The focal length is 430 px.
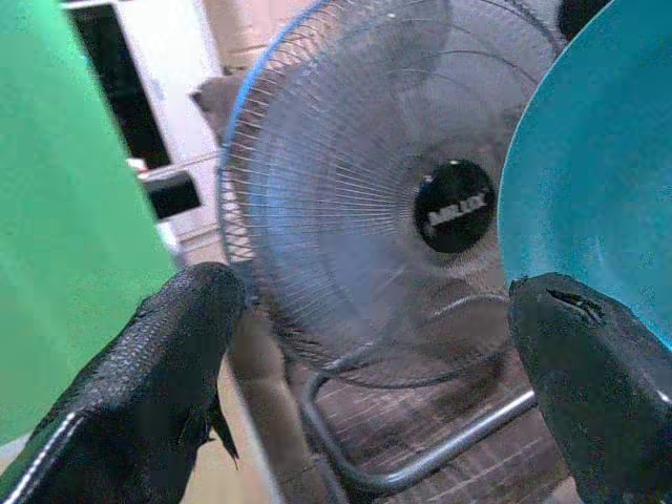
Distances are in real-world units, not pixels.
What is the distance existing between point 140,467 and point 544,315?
0.247 feet

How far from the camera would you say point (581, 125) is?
197 millimetres

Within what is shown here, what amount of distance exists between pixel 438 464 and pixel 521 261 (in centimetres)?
34.1

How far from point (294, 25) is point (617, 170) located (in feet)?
0.85

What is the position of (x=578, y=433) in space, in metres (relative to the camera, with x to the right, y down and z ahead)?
(0.041, 0.032, 0.074)

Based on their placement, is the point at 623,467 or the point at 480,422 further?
the point at 480,422

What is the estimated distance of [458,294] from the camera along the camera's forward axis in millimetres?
460

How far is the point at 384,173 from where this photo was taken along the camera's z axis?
1.281 feet

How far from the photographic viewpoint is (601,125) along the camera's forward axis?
7.52 inches

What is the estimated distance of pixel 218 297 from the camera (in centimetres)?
8.5

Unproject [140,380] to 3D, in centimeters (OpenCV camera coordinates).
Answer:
(-2.9, 1.9, 6.2)

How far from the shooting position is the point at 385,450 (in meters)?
0.48

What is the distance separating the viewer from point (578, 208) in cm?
20.9

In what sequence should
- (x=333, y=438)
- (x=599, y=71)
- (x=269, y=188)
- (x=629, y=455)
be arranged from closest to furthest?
(x=629, y=455) < (x=599, y=71) < (x=269, y=188) < (x=333, y=438)

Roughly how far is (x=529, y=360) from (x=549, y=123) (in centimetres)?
15.3

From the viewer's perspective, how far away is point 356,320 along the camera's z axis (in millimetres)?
438

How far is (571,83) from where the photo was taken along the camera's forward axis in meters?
0.19

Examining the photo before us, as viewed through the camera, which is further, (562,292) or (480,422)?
(480,422)

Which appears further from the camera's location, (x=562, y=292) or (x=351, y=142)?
(x=351, y=142)

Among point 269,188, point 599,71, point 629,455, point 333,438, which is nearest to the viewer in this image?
point 629,455

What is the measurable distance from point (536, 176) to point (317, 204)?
8.10 inches

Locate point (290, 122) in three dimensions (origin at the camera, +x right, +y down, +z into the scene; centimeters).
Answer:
(-4.1, -10.8, 36.0)

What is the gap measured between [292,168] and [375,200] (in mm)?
82
